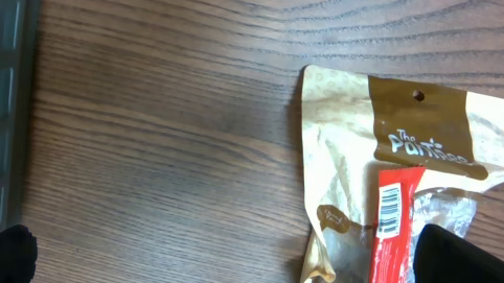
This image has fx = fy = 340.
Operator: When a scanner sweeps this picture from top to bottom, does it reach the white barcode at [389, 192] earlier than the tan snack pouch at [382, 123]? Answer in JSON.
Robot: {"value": "no"}
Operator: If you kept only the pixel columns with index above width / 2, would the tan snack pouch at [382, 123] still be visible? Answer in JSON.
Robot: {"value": "yes"}
